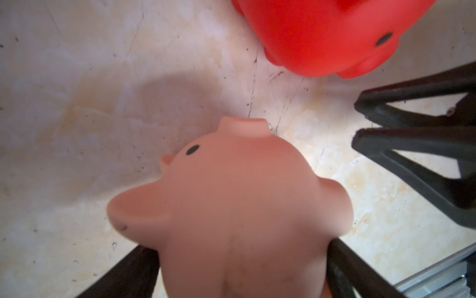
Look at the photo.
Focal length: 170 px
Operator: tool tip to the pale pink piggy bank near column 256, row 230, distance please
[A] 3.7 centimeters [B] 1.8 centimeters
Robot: A
